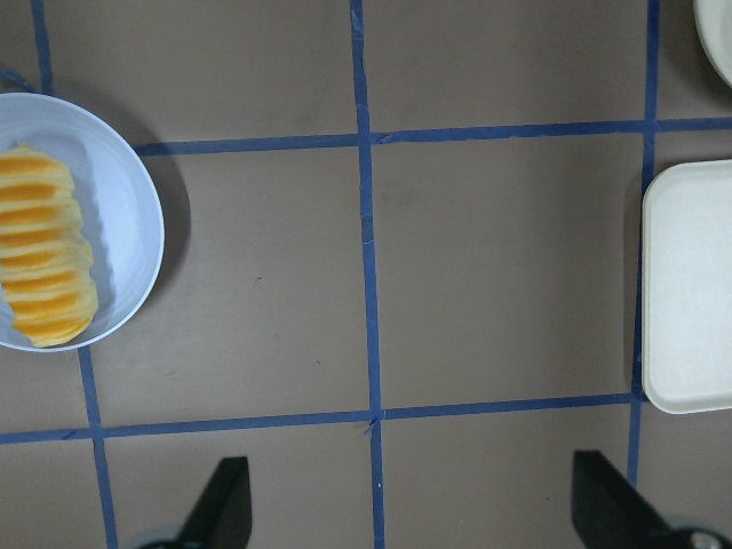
Question: In which direction and by how much should the end effector translate sideways to align with the bread at [49, 288]?
Answer: 25.0 cm left.

Question: Please report the distance between the lens and the bread at [49, 288].
Answer: 39.6 cm.

Question: In the gripper's frame, where vertically is the bread at [49, 288] compared with the gripper's line of pointing?
Answer: 2.1 cm up.

